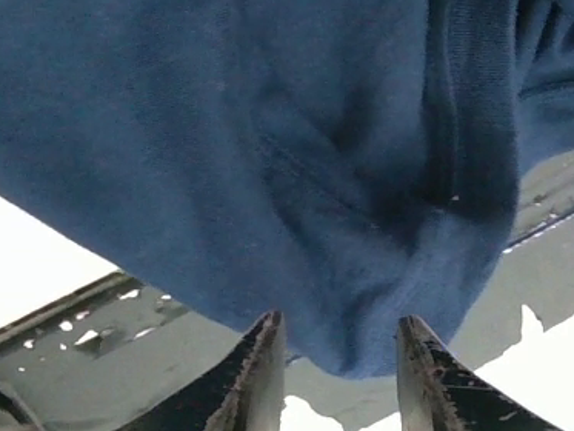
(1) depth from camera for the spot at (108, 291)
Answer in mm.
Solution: 236 millimetres
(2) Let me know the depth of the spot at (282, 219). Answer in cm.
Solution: 17.8 centimetres
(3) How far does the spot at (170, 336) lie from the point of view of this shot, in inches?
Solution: 9.7 inches
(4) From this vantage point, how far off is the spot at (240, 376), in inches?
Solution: 4.0 inches
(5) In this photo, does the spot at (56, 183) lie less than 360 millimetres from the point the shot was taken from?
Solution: Yes
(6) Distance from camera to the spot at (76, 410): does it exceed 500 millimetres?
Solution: No
